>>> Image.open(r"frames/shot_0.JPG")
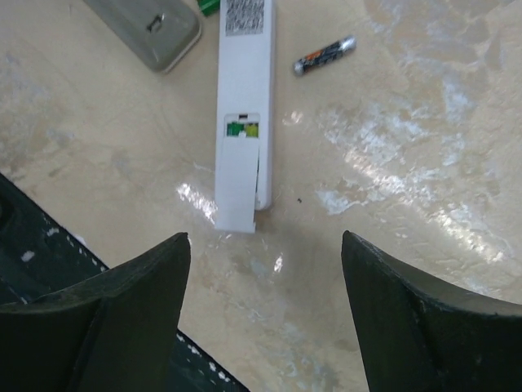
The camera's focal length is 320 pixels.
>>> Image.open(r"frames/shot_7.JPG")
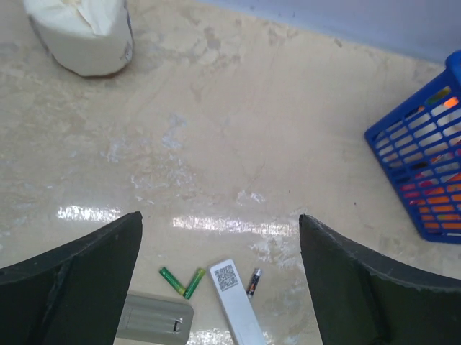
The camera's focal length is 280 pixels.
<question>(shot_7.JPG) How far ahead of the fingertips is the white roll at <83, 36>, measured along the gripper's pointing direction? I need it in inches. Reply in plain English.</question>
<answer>About 10.1 inches.</answer>
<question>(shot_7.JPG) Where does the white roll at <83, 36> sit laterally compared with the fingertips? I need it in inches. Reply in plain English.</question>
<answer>My estimate is 6.6 inches left.</answer>
